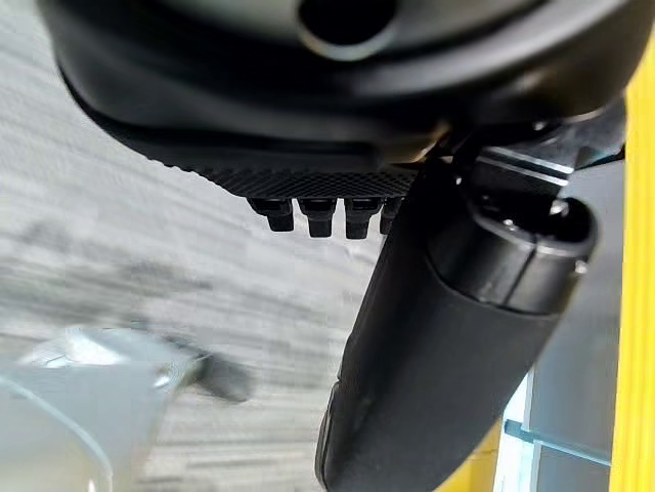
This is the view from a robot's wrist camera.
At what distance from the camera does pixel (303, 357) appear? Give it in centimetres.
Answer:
approximately 75.7 cm
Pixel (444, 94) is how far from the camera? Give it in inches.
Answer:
approximately 1.8 in
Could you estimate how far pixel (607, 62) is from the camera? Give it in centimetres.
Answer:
approximately 4.2 cm
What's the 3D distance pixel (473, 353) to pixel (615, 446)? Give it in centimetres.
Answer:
approximately 51.4 cm
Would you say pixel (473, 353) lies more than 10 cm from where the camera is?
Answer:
no
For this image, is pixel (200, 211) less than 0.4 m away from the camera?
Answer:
no
